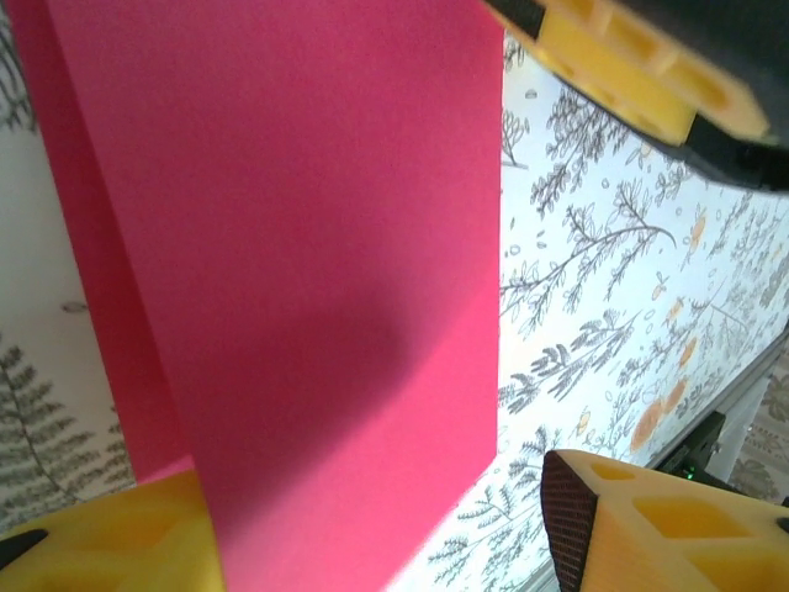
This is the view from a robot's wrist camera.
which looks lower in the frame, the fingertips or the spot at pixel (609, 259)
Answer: the fingertips
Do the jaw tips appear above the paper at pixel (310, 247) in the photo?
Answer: no
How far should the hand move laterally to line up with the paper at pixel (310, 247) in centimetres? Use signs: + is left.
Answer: 1.9
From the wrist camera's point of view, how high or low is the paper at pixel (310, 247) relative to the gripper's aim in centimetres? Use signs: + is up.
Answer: 4.0
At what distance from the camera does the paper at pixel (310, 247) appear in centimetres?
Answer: 9.1
